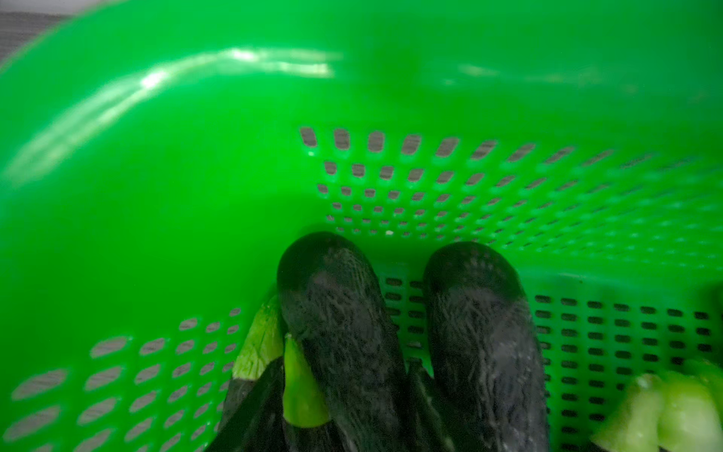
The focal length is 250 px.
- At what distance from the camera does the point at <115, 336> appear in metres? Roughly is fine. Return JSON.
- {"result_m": 0.07}
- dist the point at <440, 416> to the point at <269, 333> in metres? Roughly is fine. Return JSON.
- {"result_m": 0.08}
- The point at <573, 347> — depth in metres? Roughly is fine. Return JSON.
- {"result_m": 0.12}
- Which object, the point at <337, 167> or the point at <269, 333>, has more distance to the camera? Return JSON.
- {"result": "point at <269, 333>"}
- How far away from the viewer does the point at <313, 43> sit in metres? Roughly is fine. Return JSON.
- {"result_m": 0.05}
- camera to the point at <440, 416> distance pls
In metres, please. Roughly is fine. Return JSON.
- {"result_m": 0.07}
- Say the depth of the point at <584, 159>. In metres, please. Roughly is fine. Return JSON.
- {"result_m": 0.07}
